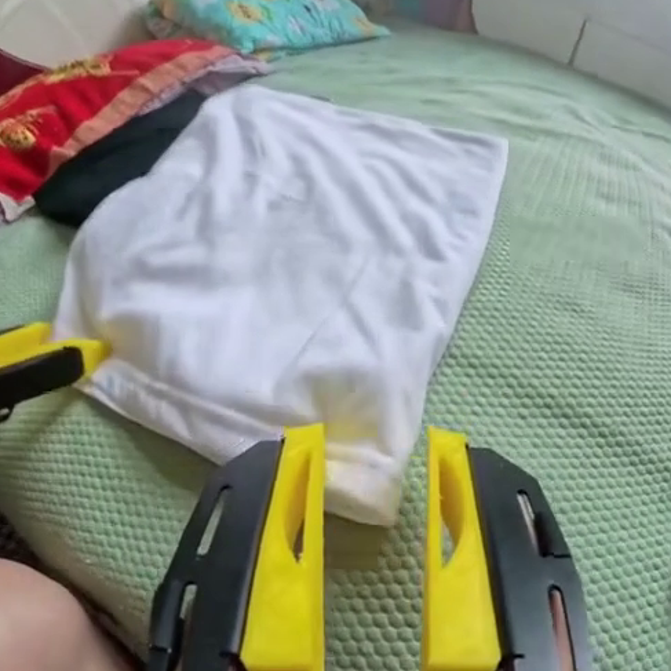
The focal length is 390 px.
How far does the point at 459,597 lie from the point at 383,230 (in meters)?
0.223

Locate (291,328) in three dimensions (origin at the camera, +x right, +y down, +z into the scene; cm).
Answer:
(-2.3, -0.4, 20.4)

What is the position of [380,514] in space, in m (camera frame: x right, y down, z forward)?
(0.017, 0.068, 0.135)

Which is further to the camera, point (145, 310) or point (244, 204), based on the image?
point (244, 204)

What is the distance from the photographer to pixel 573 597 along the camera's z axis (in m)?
0.053

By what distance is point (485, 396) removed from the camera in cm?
17.8

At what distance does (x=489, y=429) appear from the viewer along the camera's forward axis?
16.7 cm

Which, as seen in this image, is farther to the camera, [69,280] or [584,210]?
[584,210]

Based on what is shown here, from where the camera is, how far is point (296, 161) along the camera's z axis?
0.304 meters

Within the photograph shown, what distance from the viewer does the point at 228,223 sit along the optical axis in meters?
0.260

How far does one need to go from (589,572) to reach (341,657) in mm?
112

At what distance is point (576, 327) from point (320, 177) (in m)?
0.208

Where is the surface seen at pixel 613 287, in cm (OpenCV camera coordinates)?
(19.0, -4.5, 22.9)

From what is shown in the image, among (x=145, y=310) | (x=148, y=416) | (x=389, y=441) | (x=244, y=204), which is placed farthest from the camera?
(x=244, y=204)

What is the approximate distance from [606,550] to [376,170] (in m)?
0.294

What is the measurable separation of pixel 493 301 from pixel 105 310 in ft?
0.760

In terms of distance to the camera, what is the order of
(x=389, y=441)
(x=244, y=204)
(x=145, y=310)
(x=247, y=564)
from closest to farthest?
(x=247, y=564) → (x=389, y=441) → (x=145, y=310) → (x=244, y=204)

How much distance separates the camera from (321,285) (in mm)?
221

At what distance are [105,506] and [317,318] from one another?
0.147 m

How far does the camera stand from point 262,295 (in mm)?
221

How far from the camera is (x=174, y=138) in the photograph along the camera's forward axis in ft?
1.265

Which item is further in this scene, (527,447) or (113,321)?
(113,321)

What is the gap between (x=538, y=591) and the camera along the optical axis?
0.055 m
